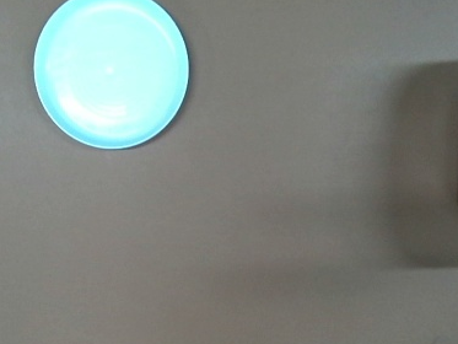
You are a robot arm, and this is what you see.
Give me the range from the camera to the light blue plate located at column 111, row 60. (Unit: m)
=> 0.573 metres
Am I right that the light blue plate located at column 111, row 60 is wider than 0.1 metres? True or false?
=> true
